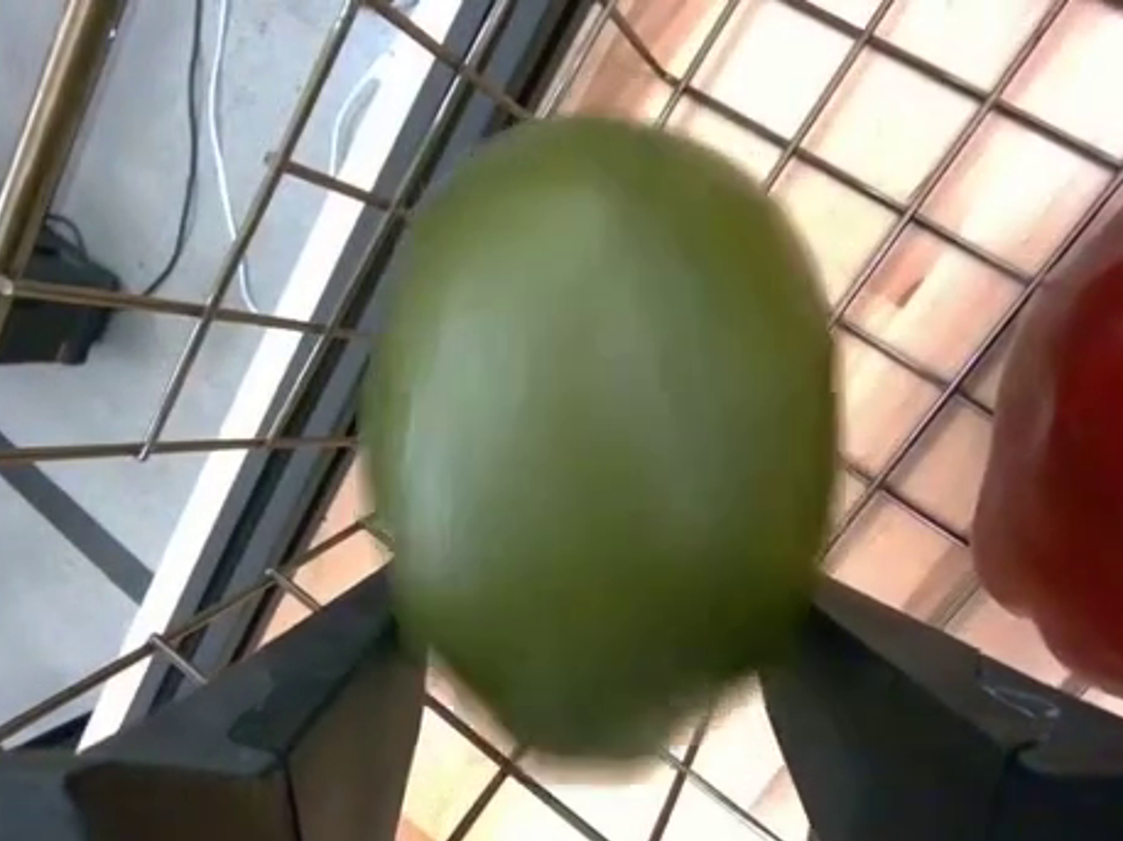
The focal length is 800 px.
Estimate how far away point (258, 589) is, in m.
0.210
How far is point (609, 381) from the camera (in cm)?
6.6
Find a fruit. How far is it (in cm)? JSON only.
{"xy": [597, 418], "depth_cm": 6.6}
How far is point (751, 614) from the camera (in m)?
0.073
